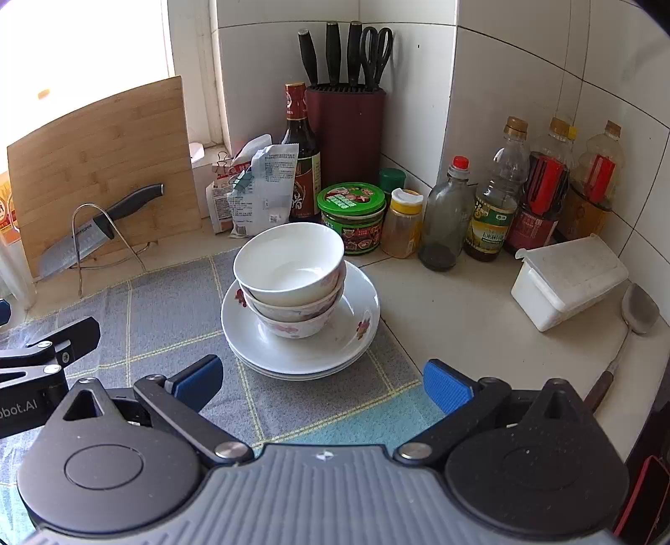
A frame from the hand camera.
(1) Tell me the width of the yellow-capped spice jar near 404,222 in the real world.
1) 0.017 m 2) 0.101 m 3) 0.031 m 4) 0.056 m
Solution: 4) 0.056 m
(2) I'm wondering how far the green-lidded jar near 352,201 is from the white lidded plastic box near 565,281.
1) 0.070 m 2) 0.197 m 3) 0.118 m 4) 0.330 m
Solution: 4) 0.330 m
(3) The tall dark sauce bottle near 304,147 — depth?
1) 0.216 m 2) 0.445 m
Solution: 2) 0.445 m
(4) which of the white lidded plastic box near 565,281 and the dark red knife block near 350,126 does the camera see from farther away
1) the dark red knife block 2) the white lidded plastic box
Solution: 1) the dark red knife block
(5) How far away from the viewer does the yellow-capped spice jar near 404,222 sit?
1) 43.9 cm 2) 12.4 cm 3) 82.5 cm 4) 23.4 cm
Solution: 1) 43.9 cm
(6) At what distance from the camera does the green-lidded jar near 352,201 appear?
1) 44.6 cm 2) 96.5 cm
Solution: 1) 44.6 cm
